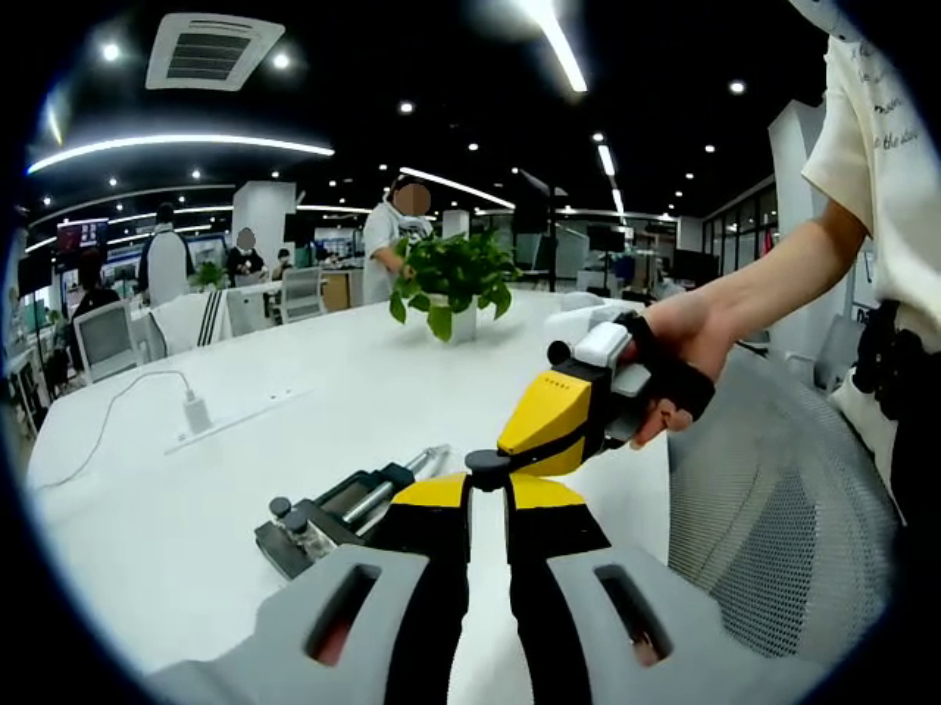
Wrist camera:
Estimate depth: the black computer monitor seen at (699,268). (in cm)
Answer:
It's 253.3 centimeters away.
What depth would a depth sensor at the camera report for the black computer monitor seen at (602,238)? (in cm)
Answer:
That's 466.6 centimeters.
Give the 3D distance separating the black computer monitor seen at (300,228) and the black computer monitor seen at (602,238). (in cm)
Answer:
That's roughly 461.3 centimeters.
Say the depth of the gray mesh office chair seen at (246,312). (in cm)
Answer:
I'd estimate 92.8 centimeters.
